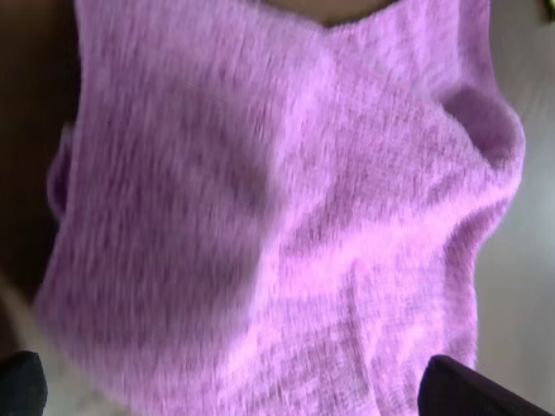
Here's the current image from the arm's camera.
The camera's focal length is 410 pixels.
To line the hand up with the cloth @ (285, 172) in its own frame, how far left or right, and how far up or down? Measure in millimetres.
20 millimetres to the right; 28 millimetres up
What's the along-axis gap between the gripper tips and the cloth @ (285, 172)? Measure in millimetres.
61 millimetres
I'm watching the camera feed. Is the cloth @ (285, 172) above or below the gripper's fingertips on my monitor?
above
